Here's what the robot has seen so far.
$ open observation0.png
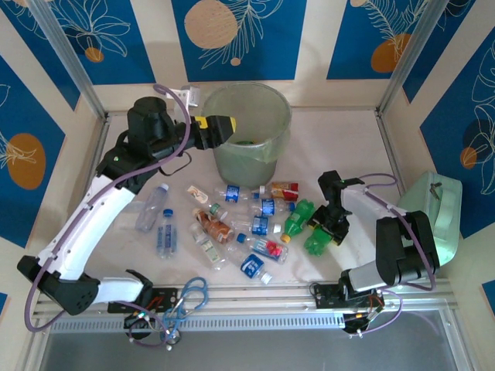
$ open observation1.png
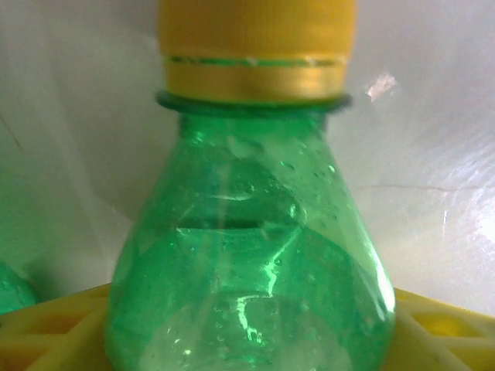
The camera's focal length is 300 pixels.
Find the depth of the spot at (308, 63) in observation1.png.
2.3 in

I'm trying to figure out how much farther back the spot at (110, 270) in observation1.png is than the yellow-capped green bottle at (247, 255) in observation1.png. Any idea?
1.9 in

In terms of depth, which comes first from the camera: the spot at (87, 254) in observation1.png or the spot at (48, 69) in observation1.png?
the spot at (48, 69) in observation1.png

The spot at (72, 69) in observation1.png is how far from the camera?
2.7 in

